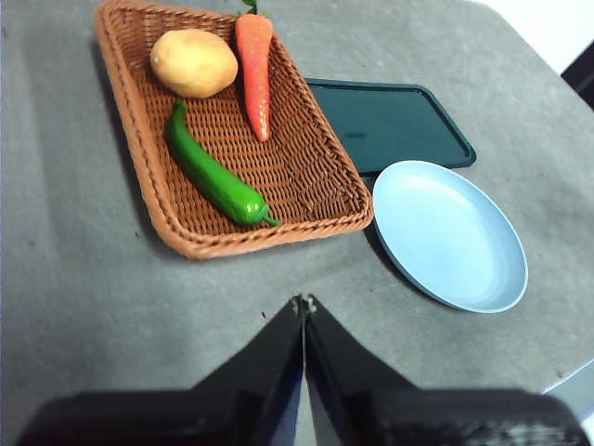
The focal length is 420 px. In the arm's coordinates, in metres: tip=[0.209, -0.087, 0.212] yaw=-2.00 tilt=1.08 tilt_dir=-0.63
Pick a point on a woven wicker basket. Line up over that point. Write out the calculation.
Woven wicker basket: at (159, 195)
Where the gripper would land: below the picture
Gap right in the picture ≈ -0.061 m
Gap up in the picture ≈ 0.153 m
Picture right, in the arm's axes = (cos(yaw), sin(yaw)) = (cos(-2.00), sin(-2.00)) = (-0.416, -0.909)
Picture up, in the arm's axes = (-sin(yaw), cos(yaw)) = (0.909, -0.416)
Move = gap right · picture right + gap up · picture up = -0.061 · (-0.416, -0.909) + 0.153 · (0.909, -0.416) = (0.164, -0.008) m
New position = tip + move = (0.209, -0.087) + (0.164, -0.008) = (0.373, -0.095) m
Length of the move = √(0.164² + (-0.008)²) = 0.164 m
Lined up before moving (within 0.02 m)? 0.164 ≥ 0.02, so no
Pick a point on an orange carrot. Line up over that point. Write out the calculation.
Orange carrot: at (255, 68)
Where the gripper would land: below the picture
Gap right in the picture ≈ -0.005 m
Gap up in the picture ≈ 0.354 m
Picture right, in the arm's axes = (cos(yaw), sin(yaw)) = (cos(-2.00), sin(-2.00)) = (-0.416, -0.909)
Picture up, in the arm's axes = (-sin(yaw), cos(yaw)) = (0.909, -0.416)
Move = gap right · picture right + gap up · picture up = -0.005 · (-0.416, -0.909) + 0.354 · (0.909, -0.416) = (0.324, -0.143) m
New position = tip + move = (0.209, -0.087) + (0.324, -0.143) = (0.533, -0.230) m
Length of the move = √(0.324² + (-0.143)²) = 0.354 m
Lined up before moving (within 0.02 m)? 0.354 ≥ 0.02, so no
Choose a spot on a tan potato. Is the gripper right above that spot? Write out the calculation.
Tan potato: at (193, 62)
Where the gripper would land: below the picture
Gap right in the picture ≈ -0.064 m
Gap up in the picture ≈ 0.316 m
Picture right, in the arm's axes = (cos(yaw), sin(yaw)) = (cos(-2.00), sin(-2.00)) = (-0.416, -0.909)
Picture up, in the arm's axes = (-sin(yaw), cos(yaw)) = (0.909, -0.416)
Move = gap right · picture right + gap up · picture up = -0.064 · (-0.416, -0.909) + 0.316 · (0.909, -0.416) = (0.314, -0.073) m
New position = tip + move = (0.209, -0.087) + (0.314, -0.073) = (0.523, -0.160) m
Length of the move = √(0.314² + (-0.073)²) = 0.322 m
Lined up (within 0.02 m)? 0.322 ≥ 0.02, so no
